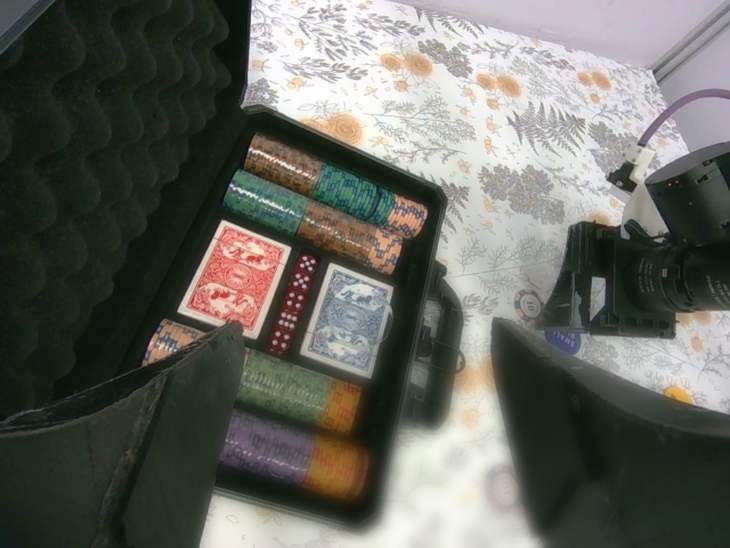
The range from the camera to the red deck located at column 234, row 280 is 371 mm.
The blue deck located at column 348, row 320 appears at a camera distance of 392 mm.
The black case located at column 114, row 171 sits 257 mm from the camera.
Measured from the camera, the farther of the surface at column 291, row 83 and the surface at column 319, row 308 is the surface at column 291, row 83.
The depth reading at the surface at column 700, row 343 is 582 mm.
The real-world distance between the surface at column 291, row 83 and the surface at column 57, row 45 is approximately 359 mm.
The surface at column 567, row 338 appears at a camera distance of 503 mm.
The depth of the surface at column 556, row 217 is 575 mm.
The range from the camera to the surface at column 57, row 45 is 172 mm.
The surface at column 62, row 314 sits 248 mm from the camera.
